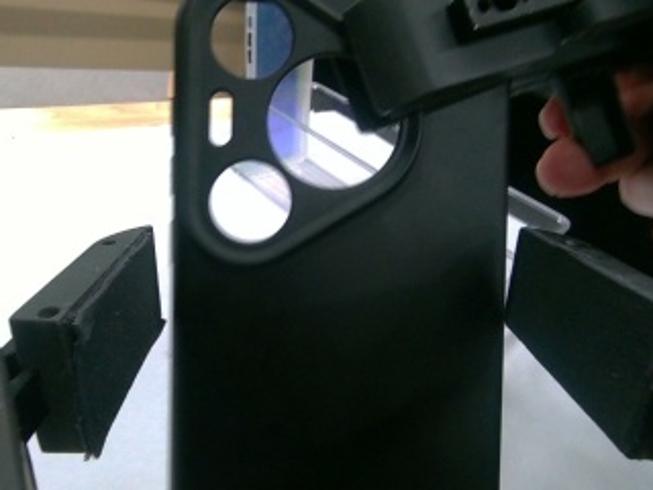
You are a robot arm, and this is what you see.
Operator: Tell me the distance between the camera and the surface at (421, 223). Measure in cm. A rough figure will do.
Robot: Close to 9cm.
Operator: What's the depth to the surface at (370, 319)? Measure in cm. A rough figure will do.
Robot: Close to 9cm.
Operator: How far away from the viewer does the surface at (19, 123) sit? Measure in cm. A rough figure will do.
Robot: It's roughly 39cm from the lens.
